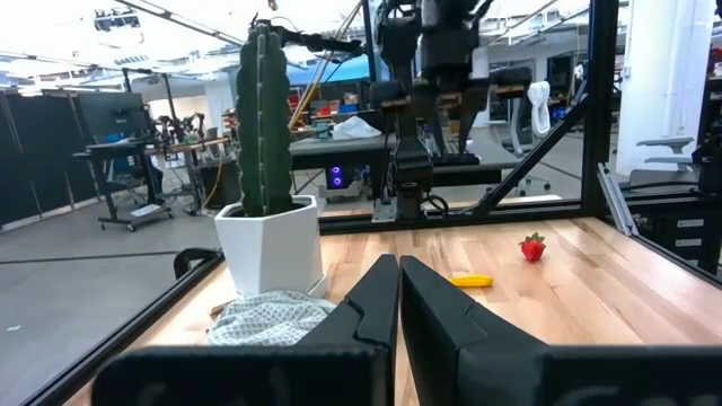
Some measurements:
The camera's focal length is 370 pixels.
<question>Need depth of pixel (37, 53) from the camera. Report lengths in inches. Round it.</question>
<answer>150 in</answer>
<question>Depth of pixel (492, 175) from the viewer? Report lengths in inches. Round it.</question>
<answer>39 in</answer>
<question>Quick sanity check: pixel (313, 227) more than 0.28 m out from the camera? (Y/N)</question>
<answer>Y</answer>
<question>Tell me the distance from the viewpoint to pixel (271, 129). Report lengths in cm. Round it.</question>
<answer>44 cm</answer>
